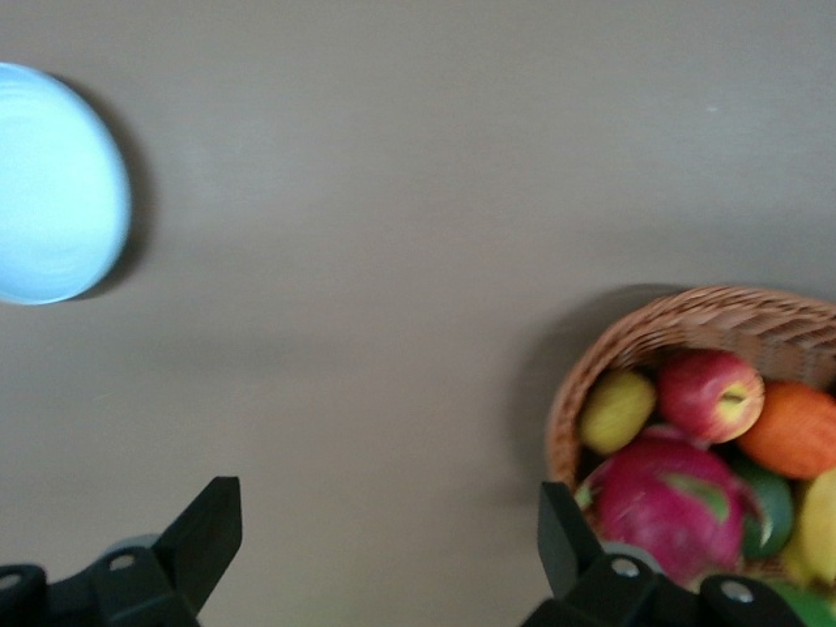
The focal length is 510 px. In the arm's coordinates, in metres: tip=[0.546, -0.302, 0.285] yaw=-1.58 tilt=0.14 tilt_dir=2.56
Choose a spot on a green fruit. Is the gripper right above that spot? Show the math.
Green fruit: pixel (614, 417)
Going straight down, the gripper lands at: (435, 321)
Gap right in the picture ≈ 0.139 m
Gap up in the picture ≈ -0.060 m
Picture right, in the arm's axes = (cos(yaw), sin(yaw)) = (cos(-1.58), sin(-1.58)) = (-0.009, -1.000)
Picture up, in the arm's axes = (-sin(yaw), cos(yaw)) = (1.000, -0.009)
Move = gap right × picture right + gap up × picture up = 0.139 × (-0.009, -1.000) + (-0.060) × (1.000, -0.009) = (-0.061, -0.138) m
Goal = tip + move = (0.546, -0.302) + (-0.061, -0.138) = (0.485, -0.440) m
Distance to move = √((-0.061)² + (-0.138)²) = 0.151 m
Lined up (within 0.02 m)? 0.151 ≥ 0.02, so no
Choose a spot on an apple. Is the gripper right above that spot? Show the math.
Apple: pixel (709, 391)
Going straight down, the gripper lands at: (435, 321)
Gap right in the picture ≈ 0.203 m
Gap up in the picture ≈ -0.036 m
Picture right, in the arm's axes = (cos(yaw), sin(yaw)) = (cos(-1.58), sin(-1.58)) = (-0.009, -1.000)
Picture up, in the arm's axes = (-sin(yaw), cos(yaw)) = (1.000, -0.009)
Move = gap right × picture right + gap up × picture up = 0.203 × (-0.009, -1.000) + (-0.036) × (1.000, -0.009) = (-0.038, -0.203) m
Goal = tip + move = (0.546, -0.302) + (-0.038, -0.203) = (0.508, -0.505) m
Distance to move = √((-0.038)² + (-0.203)²) = 0.207 m
Lined up (within 0.02 m)? 0.207 ≥ 0.02, so no
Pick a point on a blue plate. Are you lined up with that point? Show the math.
Blue plate: pixel (65, 190)
Going straight down, the gripper lands at: (435, 321)
Gap right in the picture ≈ -0.320 m
Gap up in the picture ≈ 0.119 m
Picture right, in the arm's axes = (cos(yaw), sin(yaw)) = (cos(-1.58), sin(-1.58)) = (-0.009, -1.000)
Picture up, in the arm's axes = (-sin(yaw), cos(yaw)) = (1.000, -0.009)
Move = gap right × picture right + gap up × picture up = -0.320 × (-0.009, -1.000) + 0.119 × (1.000, -0.009) = (0.122, 0.319) m
Goal = tip + move = (0.546, -0.302) + (0.122, 0.319) = (0.668, 0.017) m
Distance to move = √(0.122² + 0.319²) = 0.342 m
Lined up (within 0.02 m)? 0.342 ≥ 0.02, so no
